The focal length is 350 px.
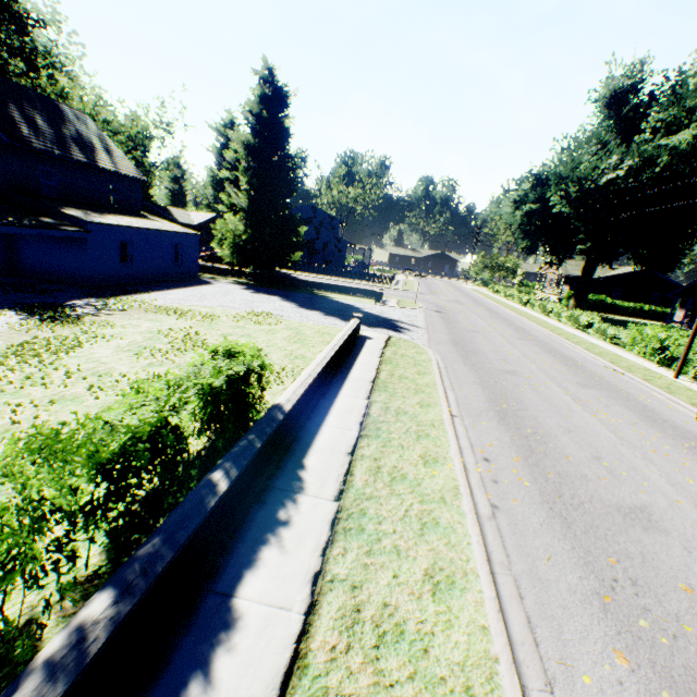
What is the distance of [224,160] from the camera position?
220 ft

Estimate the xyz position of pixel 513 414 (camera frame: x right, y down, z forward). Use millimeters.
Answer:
(4623, 1846, 9766)

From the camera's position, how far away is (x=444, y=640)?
141 inches

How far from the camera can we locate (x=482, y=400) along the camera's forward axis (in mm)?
10523

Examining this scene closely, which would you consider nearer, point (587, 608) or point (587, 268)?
point (587, 608)

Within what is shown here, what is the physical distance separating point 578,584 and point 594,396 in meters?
9.52

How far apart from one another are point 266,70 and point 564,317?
101 ft

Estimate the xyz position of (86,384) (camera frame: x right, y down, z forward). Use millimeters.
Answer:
(-6106, 851, 8125)

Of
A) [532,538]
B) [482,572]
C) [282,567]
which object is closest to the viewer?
[282,567]

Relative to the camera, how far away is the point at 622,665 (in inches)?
145

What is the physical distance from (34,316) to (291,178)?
21.0 metres

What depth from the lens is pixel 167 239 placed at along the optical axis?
24.4 meters

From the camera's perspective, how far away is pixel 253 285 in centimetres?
2823

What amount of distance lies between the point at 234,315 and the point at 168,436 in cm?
1365

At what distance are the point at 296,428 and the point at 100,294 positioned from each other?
51.9 ft

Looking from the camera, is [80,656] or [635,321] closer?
[80,656]

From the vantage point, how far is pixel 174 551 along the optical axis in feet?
11.1

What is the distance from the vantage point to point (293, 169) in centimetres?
2736

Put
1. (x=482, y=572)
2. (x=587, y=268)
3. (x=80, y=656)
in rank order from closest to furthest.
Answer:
(x=80, y=656) < (x=482, y=572) < (x=587, y=268)

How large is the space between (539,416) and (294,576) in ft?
27.6

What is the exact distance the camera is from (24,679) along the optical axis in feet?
7.55

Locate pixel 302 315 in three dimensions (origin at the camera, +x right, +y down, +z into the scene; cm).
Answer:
(-256, -184, 1930)

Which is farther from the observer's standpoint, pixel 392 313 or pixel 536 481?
pixel 392 313
